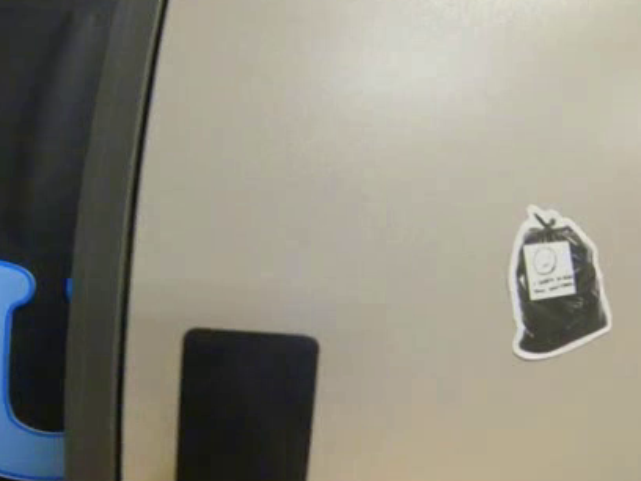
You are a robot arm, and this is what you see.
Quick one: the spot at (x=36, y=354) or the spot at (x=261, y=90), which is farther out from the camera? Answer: The spot at (x=36, y=354).
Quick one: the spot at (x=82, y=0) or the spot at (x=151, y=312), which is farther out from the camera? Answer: The spot at (x=82, y=0).
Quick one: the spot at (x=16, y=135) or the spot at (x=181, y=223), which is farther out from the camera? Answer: The spot at (x=16, y=135).
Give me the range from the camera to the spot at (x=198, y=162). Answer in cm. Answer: 15.4cm.
